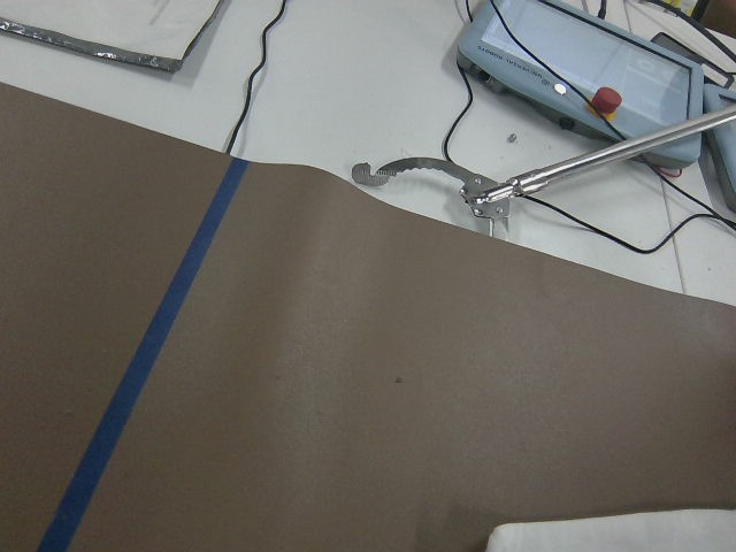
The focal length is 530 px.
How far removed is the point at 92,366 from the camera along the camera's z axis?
0.240 meters

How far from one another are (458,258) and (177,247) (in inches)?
6.39

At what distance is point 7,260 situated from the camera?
0.846 ft

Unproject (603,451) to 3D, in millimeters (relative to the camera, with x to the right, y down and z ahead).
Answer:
(123, 90, 279)

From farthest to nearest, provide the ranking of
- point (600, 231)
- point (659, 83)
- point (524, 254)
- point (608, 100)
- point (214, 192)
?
point (659, 83) > point (608, 100) > point (600, 231) > point (524, 254) > point (214, 192)

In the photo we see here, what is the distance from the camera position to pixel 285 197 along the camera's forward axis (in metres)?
0.321

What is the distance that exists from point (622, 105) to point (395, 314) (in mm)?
480

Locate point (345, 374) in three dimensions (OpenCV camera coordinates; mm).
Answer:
(-12, 48, 268)

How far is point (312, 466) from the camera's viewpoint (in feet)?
0.786

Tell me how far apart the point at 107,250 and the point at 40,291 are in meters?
0.037

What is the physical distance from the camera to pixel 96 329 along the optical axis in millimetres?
250

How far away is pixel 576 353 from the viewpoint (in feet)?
1.017

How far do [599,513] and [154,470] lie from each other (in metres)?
0.208

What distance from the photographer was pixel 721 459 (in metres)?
0.294

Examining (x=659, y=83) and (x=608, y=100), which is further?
(x=659, y=83)

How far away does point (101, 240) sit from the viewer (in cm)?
27.6

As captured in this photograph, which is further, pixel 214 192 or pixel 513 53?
pixel 513 53

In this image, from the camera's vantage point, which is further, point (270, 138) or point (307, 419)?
point (270, 138)

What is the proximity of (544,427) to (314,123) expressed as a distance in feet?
1.196

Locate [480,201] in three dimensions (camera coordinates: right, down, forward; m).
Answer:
(0.101, -0.070, 0.482)

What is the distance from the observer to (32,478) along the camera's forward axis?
21.0cm

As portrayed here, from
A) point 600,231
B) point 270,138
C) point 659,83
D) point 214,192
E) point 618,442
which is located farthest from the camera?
point 659,83

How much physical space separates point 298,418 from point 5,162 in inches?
8.31
